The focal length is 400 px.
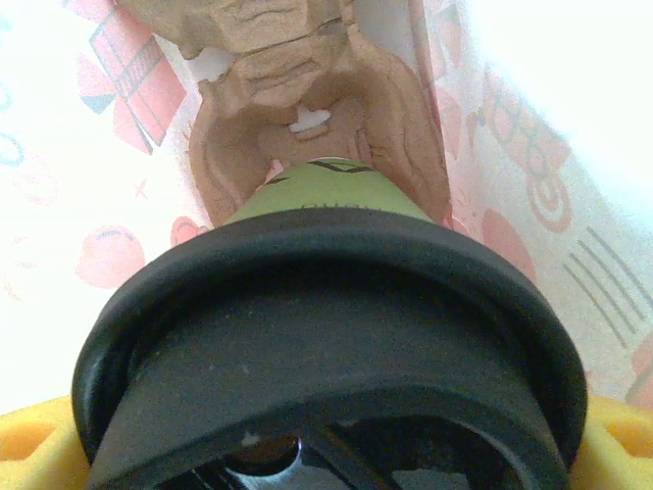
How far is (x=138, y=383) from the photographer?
6.3 cm

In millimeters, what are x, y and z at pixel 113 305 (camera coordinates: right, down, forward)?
(-35, 9, 65)

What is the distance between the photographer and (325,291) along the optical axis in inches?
2.43

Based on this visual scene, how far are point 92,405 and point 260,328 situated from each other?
3.5 cm

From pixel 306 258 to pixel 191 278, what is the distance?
0.061 feet

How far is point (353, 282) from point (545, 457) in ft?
0.120

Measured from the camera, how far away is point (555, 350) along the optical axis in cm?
6.4

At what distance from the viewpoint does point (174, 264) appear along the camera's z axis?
0.063 metres

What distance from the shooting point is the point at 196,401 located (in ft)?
0.175

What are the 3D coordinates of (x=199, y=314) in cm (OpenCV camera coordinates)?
(-2.1, 1.1, 6.5)

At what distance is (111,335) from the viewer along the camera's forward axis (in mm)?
65

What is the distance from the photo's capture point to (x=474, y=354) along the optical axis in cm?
5.9

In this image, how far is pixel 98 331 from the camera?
0.065 m
